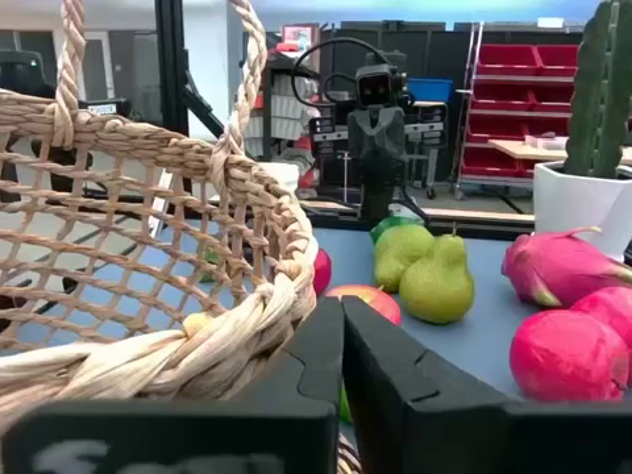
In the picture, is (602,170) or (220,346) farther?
(602,170)

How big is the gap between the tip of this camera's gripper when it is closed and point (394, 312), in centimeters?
28.2

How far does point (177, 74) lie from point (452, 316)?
1.887 feet

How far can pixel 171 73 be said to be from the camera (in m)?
0.701

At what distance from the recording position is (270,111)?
2.678 meters

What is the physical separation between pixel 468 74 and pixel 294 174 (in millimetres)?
2721

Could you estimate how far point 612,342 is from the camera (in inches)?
12.58

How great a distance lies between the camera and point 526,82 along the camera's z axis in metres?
4.145

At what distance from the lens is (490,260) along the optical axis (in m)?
0.645

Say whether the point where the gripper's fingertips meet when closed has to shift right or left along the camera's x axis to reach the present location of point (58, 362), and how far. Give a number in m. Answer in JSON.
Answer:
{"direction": "left", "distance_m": 0.058}

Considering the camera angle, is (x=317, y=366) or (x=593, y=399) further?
(x=593, y=399)

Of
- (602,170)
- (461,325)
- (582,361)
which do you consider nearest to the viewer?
(582,361)

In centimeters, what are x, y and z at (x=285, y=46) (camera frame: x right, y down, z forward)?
(-23.2, -140.1, 312.8)

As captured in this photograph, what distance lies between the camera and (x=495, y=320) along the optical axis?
1.552 ft

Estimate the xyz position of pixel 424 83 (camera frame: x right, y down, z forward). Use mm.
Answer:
(1066, -1513, 4252)

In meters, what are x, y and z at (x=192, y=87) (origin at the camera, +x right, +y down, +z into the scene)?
(-0.210, -0.254, 0.714)

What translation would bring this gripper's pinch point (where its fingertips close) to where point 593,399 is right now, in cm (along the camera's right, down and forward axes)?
(19.4, 9.8, 20.4)

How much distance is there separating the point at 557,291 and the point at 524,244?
0.215 feet

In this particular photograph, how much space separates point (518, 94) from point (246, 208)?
15.215ft

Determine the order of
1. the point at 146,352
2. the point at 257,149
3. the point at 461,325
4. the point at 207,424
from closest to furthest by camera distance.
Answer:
the point at 207,424 → the point at 146,352 → the point at 461,325 → the point at 257,149

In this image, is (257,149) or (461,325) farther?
(257,149)

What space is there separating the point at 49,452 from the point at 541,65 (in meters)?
4.858

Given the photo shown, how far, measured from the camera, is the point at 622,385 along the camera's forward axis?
31.6 cm

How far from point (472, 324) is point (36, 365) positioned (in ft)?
1.458

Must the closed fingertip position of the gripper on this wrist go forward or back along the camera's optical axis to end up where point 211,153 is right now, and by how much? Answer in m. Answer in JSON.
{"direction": "forward", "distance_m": 0.159}

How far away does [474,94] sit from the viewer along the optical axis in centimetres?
426.5

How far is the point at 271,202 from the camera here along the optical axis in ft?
0.733
